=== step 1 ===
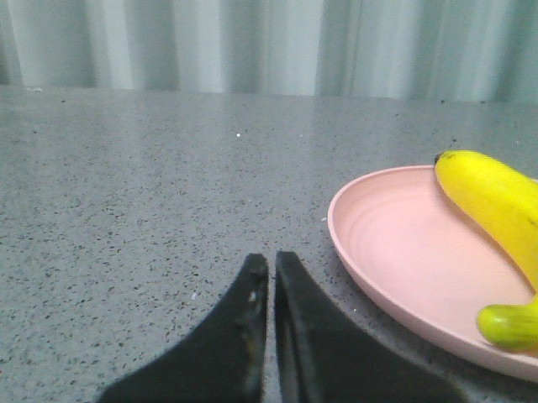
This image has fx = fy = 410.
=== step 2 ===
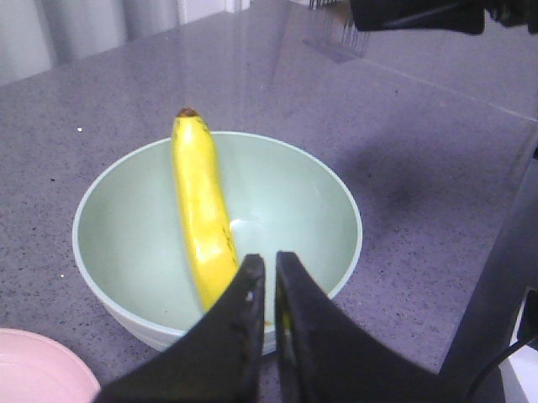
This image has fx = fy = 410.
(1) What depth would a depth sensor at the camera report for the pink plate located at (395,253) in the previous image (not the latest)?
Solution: 26.7 cm
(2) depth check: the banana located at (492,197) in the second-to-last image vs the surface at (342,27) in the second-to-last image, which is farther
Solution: the surface at (342,27) in the second-to-last image
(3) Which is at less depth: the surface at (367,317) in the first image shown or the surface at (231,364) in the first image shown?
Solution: the surface at (231,364) in the first image shown
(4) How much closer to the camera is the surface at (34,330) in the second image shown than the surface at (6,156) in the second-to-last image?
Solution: 7.8 cm
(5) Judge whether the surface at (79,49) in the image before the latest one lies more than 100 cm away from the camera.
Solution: no
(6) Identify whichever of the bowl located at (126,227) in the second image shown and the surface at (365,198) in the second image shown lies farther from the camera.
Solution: the surface at (365,198) in the second image shown
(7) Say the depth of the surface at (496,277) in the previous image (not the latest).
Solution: 24.9 cm
